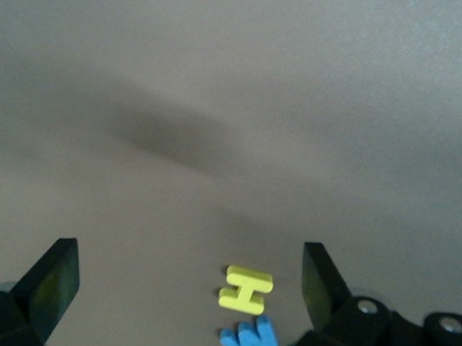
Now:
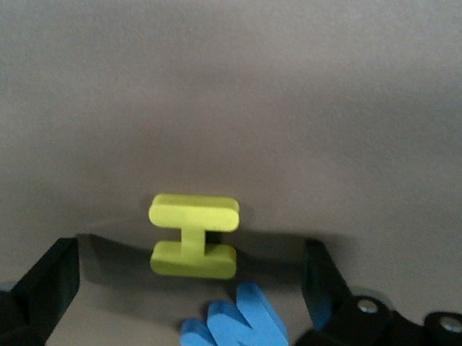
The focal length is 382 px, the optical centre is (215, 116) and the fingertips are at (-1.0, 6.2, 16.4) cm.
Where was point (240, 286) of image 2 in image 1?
[260, 316]
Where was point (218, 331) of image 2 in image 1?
[242, 339]
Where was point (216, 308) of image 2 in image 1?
[244, 326]
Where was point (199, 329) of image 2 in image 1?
[231, 336]
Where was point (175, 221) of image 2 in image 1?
[239, 282]
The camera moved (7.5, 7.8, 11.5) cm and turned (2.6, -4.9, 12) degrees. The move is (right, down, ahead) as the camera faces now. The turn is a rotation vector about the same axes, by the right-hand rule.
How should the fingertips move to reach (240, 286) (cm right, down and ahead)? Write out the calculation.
In image 1: (260, 316)
Lens distortion: small
Without the rotation = (260, 316) rotated by (-2.6, 4.9, -12) degrees = (339, 325)
Shift in x = 339 - 240 = 99 px
Pixels from centre = 339 - 215 = 124 px
Depth = (focal length * move right - pixels from centre * move ahead) / shift = (382 * 7.5 - 124 * 11.5) / 99 = (2865 - 1426) / 99 = 1439 / 99 = 14.5 cm
Right of the camera = (x - centre x) * depth / focal length = (240 - 215) * 14.5 / 382 = 0.9 cm
Down from the camera = (y - centre y) * depth / focal length = (286 - 116) * 14.5 / 382 = 6.5 cm
From the fingertips = (right, down, depth) - fingertips = (0.9, 6.5, 14.5) - (-1.0, 6.2, 16.4) = (1.9, 0.3, -1.9) cm
Would the fingertips close on that exact spot? yes
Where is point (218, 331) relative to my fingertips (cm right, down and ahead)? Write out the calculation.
In image 1: (242, 339)
Lens distortion: small
Without the rotation = (242, 339) rotated by (-2.6, 4.9, -12) degrees = (326, 352)
Shift in x = 326 - 218 = 108 px
Pixels from centre = 326 - 215 = 111 px
Depth = (focal length * move right - pixels from centre * move ahead) / shift = (382 * 7.5 - 111 * 11.5) / 108 = (2865 - 1276.5) / 108 = 1588.5 / 108 = 14.7 cm
Right of the camera = (x - centre x) * depth / focal length = (218 - 215) * 14.7 / 382 = 0.1 cm
Down from the camera = (y - centre y) * depth / focal length = (331 - 116) * 14.7 / 382 = 8.3 cm
From the fingertips = (right, down, depth) - fingertips = (0.1, 8.3, 14.7) - (-1.0, 6.2, 16.4) = (1.1, 2.1, -1.7) cm
Would the fingertips close on that exact spot? no
